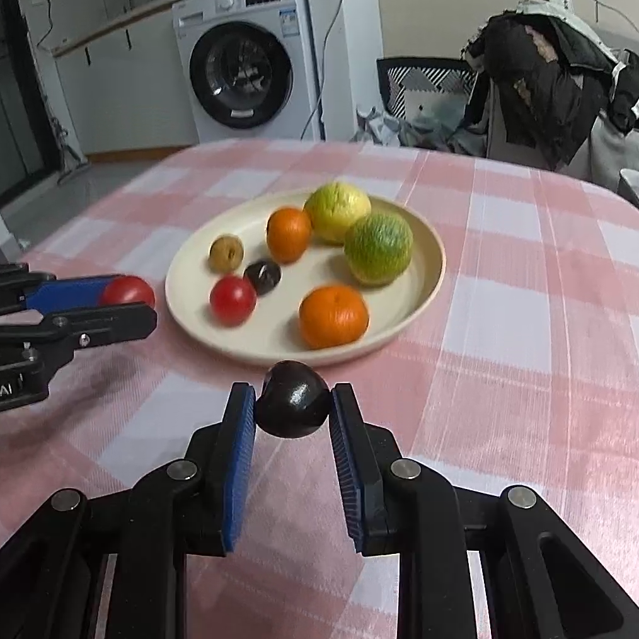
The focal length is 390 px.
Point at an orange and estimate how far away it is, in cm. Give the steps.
Position in the image: (333, 312)
Edges: (299, 320), (367, 310)
Span in the image = √((367 − 299)² + (320 − 310)²) = 69 px
Real span ≈ 3.9 cm
Depth = focal length × real span / span in the image = 390 × 3.9 / 69 = 22.0 cm
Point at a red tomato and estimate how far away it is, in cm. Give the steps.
Position in the image: (232, 297)
Edges: (216, 316), (249, 282)
Span in the image = √((249 − 216)² + (316 − 282)²) = 47 px
Real span ≈ 3.1 cm
Depth = focal length × real span / span in the image = 390 × 3.1 / 47 = 25.7 cm
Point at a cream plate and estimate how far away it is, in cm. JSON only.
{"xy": [266, 340], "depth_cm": 24.2}
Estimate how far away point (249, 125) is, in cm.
147.1
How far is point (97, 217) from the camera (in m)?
0.449
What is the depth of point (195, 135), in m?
1.783
